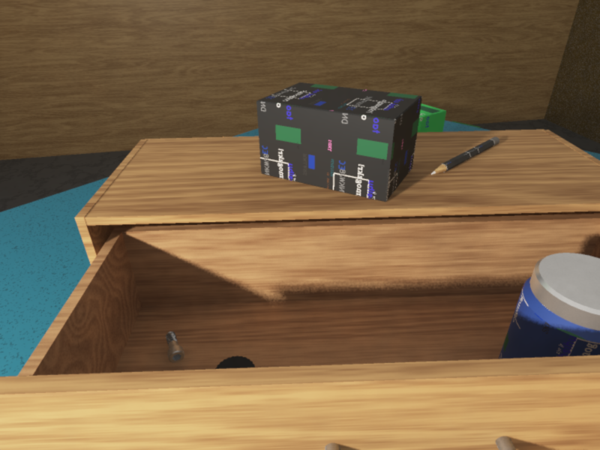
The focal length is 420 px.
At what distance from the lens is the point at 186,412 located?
20.2cm

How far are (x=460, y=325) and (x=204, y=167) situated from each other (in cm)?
27.1

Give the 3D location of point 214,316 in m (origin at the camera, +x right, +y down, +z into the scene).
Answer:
(-0.078, 0.083, 0.377)

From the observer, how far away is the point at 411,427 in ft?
0.70

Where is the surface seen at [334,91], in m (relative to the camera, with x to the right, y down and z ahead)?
(0.031, -0.117, 0.363)

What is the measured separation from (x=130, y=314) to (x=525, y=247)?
353 millimetres

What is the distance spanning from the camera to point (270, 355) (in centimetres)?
33.8

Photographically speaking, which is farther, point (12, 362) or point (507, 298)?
point (12, 362)

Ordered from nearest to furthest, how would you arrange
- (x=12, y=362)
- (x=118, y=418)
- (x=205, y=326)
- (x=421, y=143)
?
(x=118, y=418)
(x=205, y=326)
(x=421, y=143)
(x=12, y=362)

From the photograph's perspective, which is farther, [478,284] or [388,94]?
[478,284]

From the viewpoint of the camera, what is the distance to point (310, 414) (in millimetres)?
206

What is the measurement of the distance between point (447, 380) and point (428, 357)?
14.6 centimetres

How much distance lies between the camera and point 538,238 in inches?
14.36

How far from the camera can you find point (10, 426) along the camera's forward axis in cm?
20.3

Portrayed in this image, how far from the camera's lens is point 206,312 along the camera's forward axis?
0.38 m

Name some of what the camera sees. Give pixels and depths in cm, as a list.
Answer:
- box (339, 137): 31.9 cm
- pencil (466, 155): 38.8 cm
- bolt (174, 348): 33.0 cm

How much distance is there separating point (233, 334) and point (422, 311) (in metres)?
0.17

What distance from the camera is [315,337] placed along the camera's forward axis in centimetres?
35.4
